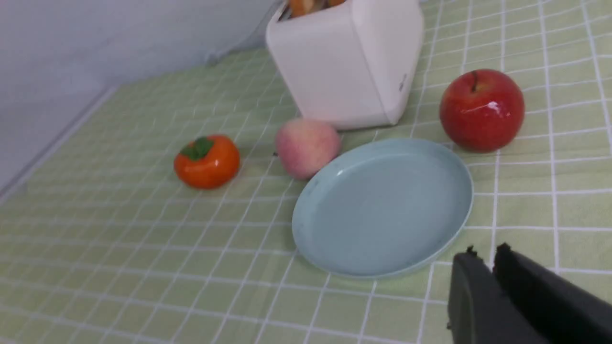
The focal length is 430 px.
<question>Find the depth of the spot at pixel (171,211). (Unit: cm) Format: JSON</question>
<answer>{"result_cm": 61.2}</answer>
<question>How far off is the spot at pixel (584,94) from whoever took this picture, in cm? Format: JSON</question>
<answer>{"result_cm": 44.9}</answer>
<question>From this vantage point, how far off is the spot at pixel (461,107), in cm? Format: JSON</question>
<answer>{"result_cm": 41.8}</answer>
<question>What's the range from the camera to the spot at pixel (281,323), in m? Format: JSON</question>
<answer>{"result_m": 0.403}</answer>
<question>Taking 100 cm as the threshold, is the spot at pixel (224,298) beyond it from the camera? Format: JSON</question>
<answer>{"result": false}</answer>
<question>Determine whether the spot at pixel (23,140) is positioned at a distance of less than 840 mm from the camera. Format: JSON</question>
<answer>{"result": false}</answer>
